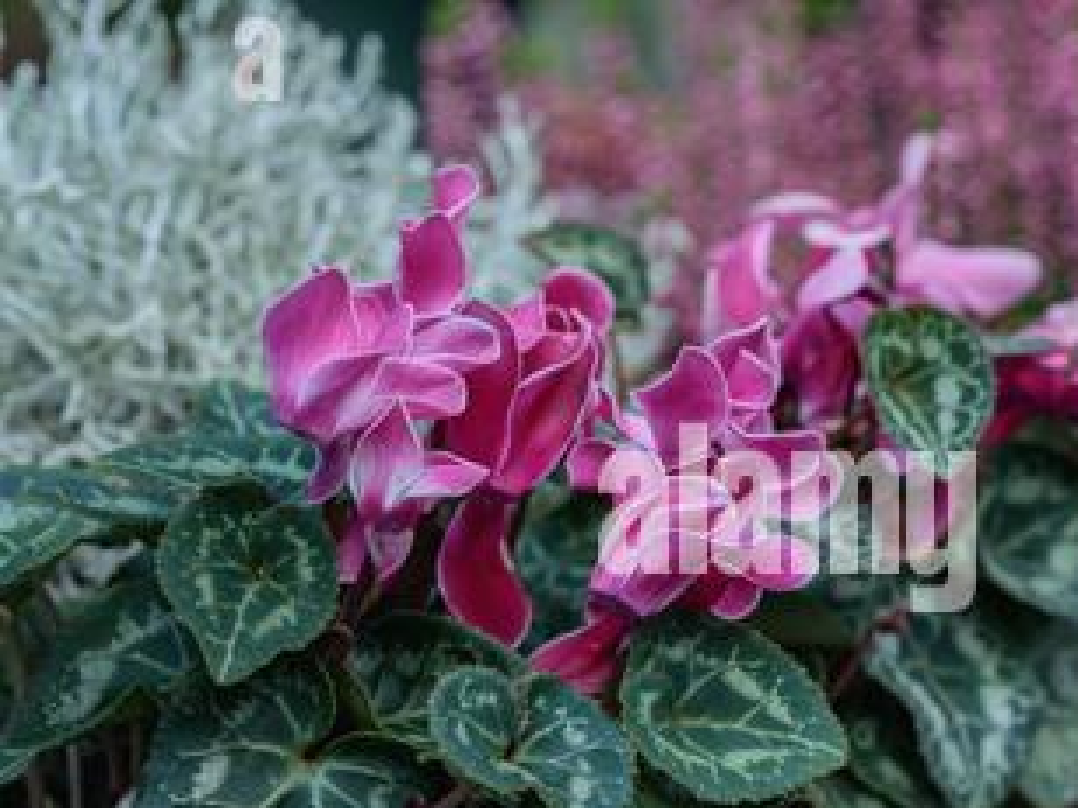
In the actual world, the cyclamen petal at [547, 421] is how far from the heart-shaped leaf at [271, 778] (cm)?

10.6 cm.

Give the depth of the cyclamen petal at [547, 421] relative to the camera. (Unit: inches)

30.3 in.

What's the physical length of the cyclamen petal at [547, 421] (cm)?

4.1 cm.

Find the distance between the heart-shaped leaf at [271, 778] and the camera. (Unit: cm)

77.2 cm.

